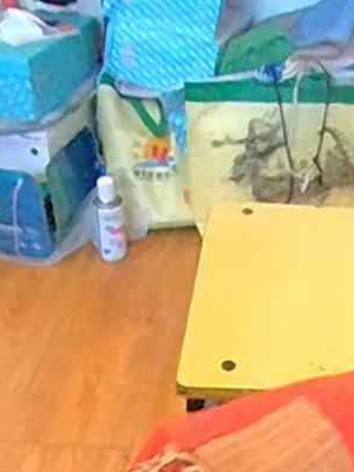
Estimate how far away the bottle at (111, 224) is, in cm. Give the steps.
Endpoints: (110, 175), (111, 262)
True size ≈ 17.8 cm
Size in pixels = sqrt((111 - 110)^2 + (262 - 175)^2) = 87 px
Focal length ≈ 680 px
Depth = focal length * true size / size in pixels = 680 * 17.8 / 87 = 139.1 cm
